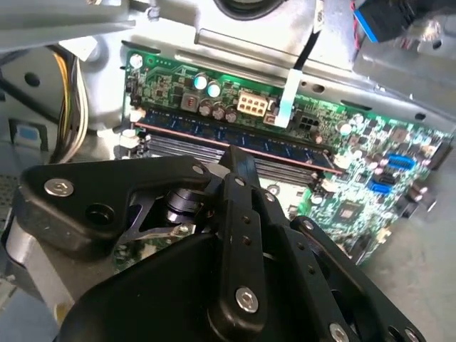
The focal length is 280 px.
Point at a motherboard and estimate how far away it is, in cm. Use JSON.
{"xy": [345, 167], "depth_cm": 20.0}
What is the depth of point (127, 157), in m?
0.21
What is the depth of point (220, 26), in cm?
18.4
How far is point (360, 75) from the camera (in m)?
0.18
